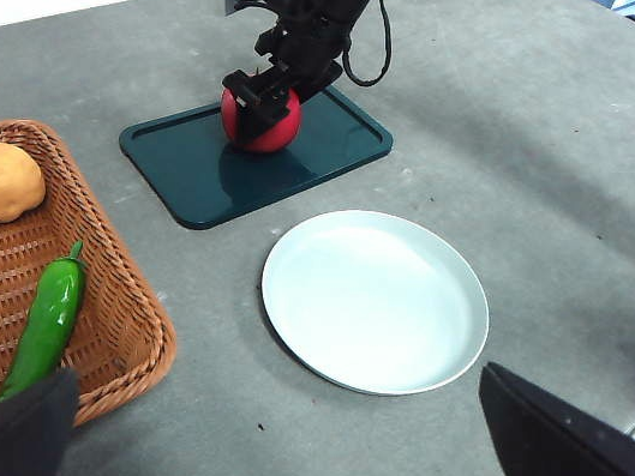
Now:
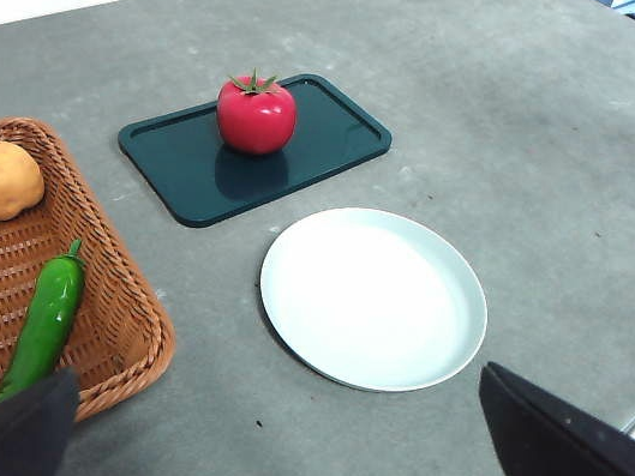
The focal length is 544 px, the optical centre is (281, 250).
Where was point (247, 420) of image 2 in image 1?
[249, 423]
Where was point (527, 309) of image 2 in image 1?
[529, 312]
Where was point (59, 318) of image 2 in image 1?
[60, 321]
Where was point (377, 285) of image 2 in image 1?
[378, 288]
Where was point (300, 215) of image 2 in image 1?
[301, 217]
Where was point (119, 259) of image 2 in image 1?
[120, 261]
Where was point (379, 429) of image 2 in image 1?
[381, 432]
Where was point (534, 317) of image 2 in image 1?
[536, 319]
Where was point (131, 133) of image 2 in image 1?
[132, 135]
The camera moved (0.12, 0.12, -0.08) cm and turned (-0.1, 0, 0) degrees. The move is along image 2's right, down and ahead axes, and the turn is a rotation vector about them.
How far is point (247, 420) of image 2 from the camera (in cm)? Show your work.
In image 1: (249, 423)
Lens distortion: small
Corrected for the turn = (249, 423) rotated by (0.1, 0, 0) degrees = (249, 422)
Parallax in x = 249 - 247 = 2 px, too small to triangulate
Depth by eye ≈ 38.5 cm
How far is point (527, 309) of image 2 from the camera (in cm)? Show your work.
In image 1: (529, 312)
Lens distortion: small
Corrected for the turn = (529, 312) rotated by (0.1, 0, 0) degrees = (529, 311)
Parallax in x = 529 - 527 = 2 px, too small to triangulate
Depth by eye ≈ 47.7 cm
